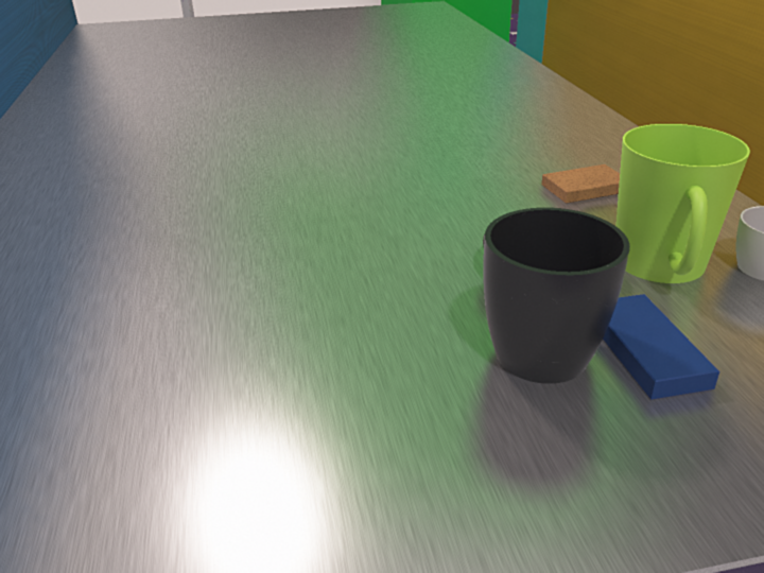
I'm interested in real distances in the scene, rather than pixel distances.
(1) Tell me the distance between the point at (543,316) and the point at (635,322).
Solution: About 106 millimeters
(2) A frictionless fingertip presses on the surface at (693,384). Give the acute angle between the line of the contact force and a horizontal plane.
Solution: About 0°
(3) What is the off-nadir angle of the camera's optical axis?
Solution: About 58°
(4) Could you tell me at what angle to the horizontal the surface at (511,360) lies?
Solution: About 75°
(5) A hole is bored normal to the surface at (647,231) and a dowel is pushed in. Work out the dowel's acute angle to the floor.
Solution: About 5°
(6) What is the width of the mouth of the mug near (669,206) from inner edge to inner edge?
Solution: About 87 millimeters
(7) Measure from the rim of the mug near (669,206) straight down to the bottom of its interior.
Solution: About 96 millimeters
